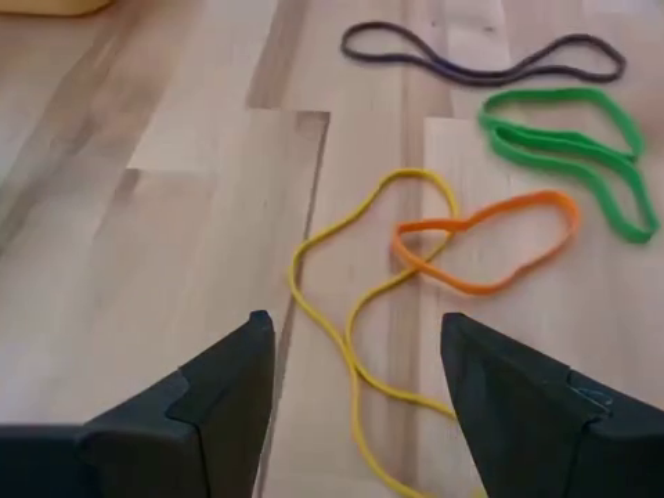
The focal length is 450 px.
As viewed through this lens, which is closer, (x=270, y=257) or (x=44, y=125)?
(x=270, y=257)

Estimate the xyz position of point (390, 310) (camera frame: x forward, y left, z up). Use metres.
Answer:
(0.157, -0.020, -0.022)

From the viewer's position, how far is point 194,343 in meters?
0.152

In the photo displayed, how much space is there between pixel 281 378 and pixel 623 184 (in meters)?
0.157

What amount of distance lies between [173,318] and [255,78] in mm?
134

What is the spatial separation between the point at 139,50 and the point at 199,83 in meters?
0.050

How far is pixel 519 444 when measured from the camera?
0.238 feet

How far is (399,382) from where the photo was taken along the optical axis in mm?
144

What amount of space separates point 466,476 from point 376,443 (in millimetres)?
27

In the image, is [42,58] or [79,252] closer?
[79,252]

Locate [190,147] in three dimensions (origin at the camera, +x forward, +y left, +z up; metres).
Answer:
(0.203, 0.065, 0.046)

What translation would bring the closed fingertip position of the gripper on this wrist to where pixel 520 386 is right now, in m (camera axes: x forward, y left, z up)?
(-0.038, -0.023, -0.002)

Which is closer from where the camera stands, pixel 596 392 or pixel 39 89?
pixel 596 392

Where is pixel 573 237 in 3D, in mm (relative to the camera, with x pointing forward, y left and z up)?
(172, -92, 4)

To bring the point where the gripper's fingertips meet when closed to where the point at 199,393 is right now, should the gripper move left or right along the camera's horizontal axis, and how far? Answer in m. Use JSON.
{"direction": "left", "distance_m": 0.026}

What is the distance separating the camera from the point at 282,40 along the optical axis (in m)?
0.245

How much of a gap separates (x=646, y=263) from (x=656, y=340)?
3.1 centimetres

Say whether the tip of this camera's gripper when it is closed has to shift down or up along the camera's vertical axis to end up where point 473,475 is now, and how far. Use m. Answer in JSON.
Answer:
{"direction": "down", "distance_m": 0.045}

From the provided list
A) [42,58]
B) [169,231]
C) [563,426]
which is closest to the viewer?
[563,426]

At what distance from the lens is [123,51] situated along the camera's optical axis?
0.803ft

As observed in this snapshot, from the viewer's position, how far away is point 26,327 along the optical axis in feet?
0.513

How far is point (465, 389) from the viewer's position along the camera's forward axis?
0.300 ft

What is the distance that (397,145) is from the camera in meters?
0.200

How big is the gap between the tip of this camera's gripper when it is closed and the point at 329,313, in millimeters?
48

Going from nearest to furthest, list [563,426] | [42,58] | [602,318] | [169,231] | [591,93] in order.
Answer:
[563,426] < [602,318] < [169,231] < [591,93] < [42,58]

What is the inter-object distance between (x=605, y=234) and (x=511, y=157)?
0.049 m

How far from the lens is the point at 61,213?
184 millimetres
